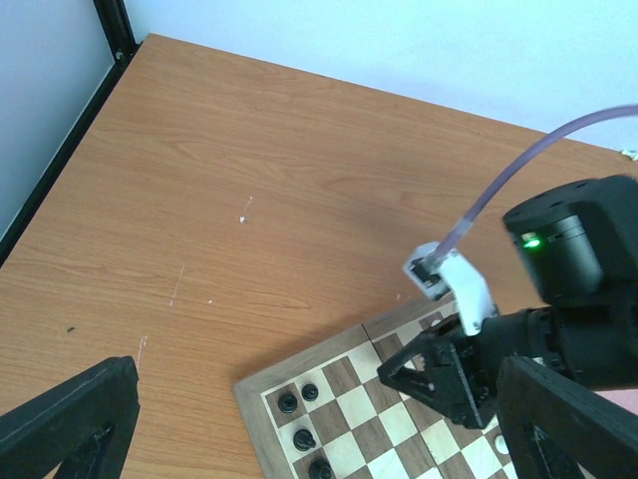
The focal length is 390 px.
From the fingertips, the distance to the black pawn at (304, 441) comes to 28.0 cm.
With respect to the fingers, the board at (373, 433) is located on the right.
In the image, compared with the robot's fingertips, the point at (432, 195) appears higher.
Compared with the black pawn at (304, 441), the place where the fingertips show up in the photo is higher.
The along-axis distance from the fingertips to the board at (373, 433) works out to 17.9 cm.
